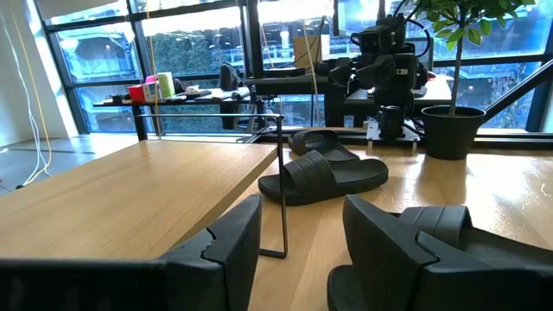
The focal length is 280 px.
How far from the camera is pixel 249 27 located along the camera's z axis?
3.899 ft

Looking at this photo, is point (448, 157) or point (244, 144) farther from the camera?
point (448, 157)

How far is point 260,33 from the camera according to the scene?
47.22 inches

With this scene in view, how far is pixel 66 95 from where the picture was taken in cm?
415.8

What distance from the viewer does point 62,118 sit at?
13.433 ft

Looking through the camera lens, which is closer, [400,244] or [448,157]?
[400,244]

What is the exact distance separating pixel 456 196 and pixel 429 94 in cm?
66.1

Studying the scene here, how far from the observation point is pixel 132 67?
149.05 inches

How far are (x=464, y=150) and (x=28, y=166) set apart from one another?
428.3 centimetres

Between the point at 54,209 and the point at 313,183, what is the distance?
0.346m

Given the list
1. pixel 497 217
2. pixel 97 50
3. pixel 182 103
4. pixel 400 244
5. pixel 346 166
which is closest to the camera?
pixel 400 244

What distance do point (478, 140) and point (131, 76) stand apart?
164.76 inches

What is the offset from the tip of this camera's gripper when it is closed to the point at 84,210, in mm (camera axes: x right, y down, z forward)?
(-158, 20, 101)

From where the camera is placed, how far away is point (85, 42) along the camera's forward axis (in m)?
3.818

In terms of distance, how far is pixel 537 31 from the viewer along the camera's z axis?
105.86 inches

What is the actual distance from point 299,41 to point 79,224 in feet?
4.095

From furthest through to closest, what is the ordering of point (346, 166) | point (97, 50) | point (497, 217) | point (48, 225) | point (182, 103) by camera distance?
point (97, 50), point (182, 103), point (346, 166), point (497, 217), point (48, 225)

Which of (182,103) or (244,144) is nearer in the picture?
(244,144)

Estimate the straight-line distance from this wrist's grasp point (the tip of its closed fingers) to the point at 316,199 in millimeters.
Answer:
377

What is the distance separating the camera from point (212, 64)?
3.418 m

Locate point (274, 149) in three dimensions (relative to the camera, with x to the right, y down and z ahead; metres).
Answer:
(-0.005, -0.010, 0.317)

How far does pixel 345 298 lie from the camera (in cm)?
26.2

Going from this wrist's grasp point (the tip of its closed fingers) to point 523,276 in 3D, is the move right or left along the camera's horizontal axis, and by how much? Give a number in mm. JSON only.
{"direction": "right", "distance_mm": 22}

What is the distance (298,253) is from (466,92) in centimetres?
341.4

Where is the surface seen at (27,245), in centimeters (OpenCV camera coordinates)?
(-15.7, 5.4, 17.2)

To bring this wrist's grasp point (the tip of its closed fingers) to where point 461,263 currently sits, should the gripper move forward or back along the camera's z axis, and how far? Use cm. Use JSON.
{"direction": "back", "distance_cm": 5.2}

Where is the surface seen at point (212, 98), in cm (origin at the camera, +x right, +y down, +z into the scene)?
(-54.7, -48.7, 228.0)
